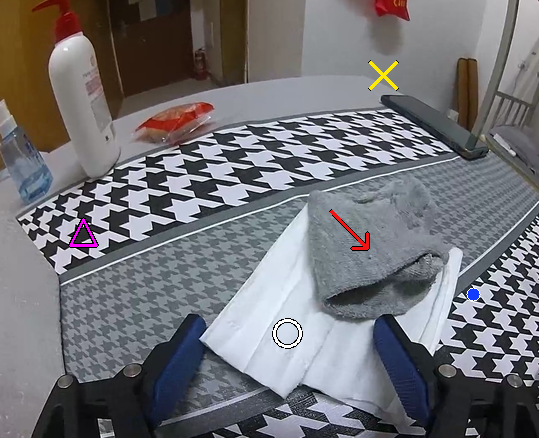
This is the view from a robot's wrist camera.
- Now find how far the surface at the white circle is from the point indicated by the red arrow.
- ~5.4 cm.
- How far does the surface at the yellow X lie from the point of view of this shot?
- ~126.2 cm.
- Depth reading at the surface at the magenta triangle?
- ~16.9 cm.
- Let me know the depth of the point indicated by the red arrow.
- ~11.6 cm.
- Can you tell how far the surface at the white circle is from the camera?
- ~10.3 cm.
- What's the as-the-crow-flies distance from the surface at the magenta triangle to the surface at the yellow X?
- ~160.9 cm.
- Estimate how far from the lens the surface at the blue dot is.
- ~12.2 cm.
